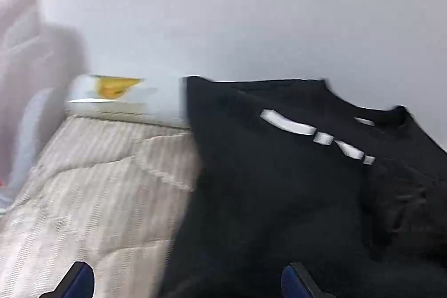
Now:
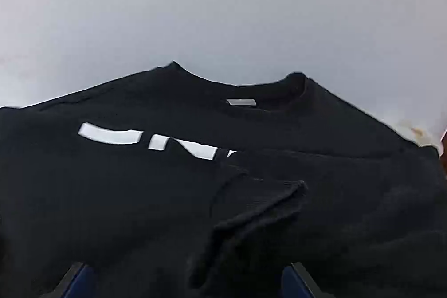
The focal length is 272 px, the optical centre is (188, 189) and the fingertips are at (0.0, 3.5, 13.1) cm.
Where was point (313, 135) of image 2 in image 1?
[412, 157]
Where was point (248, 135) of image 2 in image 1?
[374, 147]
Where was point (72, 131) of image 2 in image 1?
[255, 113]
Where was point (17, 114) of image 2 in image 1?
[213, 86]
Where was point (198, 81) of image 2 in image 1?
[336, 98]
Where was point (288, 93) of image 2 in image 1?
[394, 121]
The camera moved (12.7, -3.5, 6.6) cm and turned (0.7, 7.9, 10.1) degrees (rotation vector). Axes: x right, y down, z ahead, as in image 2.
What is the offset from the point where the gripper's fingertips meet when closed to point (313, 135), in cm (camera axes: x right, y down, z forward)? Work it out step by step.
Same point in image 1: (412, 157)
Lens distortion: too large to triangulate
Estimated depth ≈ 26.4 cm
Right of the camera ≈ 13.3 cm
Down from the camera ≈ -5.8 cm
Offset = (right, down, depth) - fingertips = (13.3, -5.8, 26.4) - (0.0, 3.5, 13.1) = (13.3, -9.3, 13.3) cm
If I closed now, would that point be between the fingertips? no
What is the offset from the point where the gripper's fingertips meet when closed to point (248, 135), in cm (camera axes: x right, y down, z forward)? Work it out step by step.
Same point in image 1: (374, 147)
Lens distortion: too large to triangulate
Estimated depth ≈ 24.7 cm
Right of the camera ≈ 5.7 cm
Down from the camera ≈ -5.0 cm
Offset = (right, down, depth) - fingertips = (5.7, -5.0, 24.7) - (0.0, 3.5, 13.1) = (5.7, -8.5, 11.6) cm
If I closed now, would that point be between the fingertips? no
